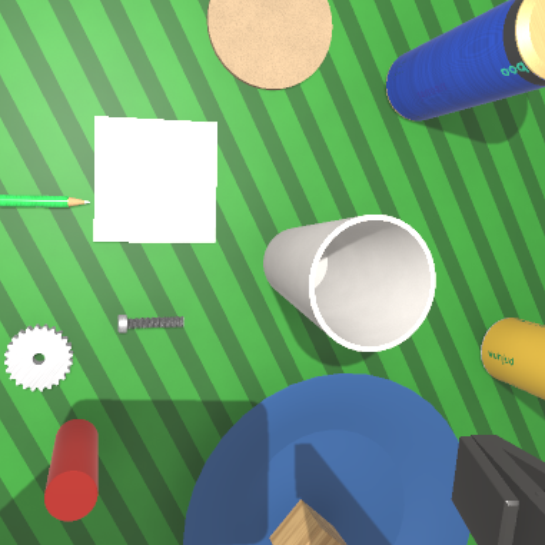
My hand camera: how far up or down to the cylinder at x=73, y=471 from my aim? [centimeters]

Around 13.7 cm down, I think.

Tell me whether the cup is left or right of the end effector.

Should be right.

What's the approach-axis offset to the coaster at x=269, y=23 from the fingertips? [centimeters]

31.9 cm or so.

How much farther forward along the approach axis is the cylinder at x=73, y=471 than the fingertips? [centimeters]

Looks like 16.1 cm.

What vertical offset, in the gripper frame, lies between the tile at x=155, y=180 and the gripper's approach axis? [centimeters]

Looks like 0.8 cm up.

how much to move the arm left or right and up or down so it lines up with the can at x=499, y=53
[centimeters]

Adjust 15.3 cm right and 8.8 cm up.

